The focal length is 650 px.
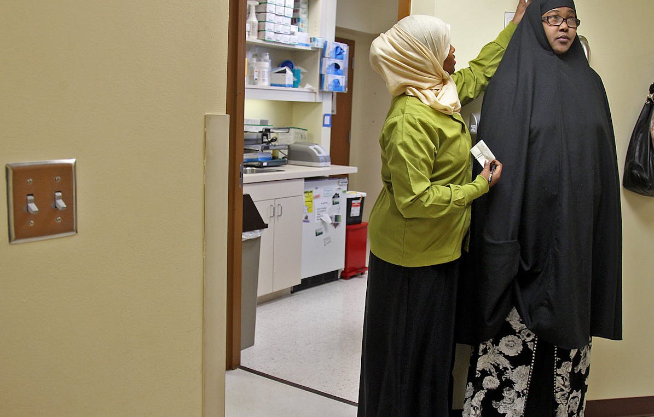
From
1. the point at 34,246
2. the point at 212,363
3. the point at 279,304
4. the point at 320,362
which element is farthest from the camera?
the point at 279,304

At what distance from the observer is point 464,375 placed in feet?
8.78

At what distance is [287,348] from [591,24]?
227 cm

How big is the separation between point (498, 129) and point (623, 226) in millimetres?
863

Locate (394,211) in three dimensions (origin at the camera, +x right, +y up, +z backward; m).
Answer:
(0.23, -0.01, -2.24)

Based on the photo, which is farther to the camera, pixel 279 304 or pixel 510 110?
pixel 279 304

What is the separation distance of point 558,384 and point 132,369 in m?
1.75

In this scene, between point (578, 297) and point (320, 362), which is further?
point (320, 362)

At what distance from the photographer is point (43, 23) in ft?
3.05

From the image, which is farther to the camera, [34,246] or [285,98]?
[285,98]

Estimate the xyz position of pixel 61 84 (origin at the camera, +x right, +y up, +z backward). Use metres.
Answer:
(-0.39, 0.18, -0.96)

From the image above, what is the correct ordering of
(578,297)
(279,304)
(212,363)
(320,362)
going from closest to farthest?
(212,363), (578,297), (320,362), (279,304)

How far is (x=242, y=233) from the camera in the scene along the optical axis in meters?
3.31

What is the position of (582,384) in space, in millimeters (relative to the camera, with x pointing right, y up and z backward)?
(960, -660, -2447)

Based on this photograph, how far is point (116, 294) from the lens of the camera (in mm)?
1095

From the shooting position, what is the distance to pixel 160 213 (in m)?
1.15

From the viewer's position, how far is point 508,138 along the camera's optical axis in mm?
2228

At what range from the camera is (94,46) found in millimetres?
1003

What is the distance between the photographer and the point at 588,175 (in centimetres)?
223

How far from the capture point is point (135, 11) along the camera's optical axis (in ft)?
3.49

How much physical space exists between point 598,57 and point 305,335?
2240mm

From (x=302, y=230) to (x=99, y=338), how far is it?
3.52 m

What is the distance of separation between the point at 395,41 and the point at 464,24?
1.51 feet
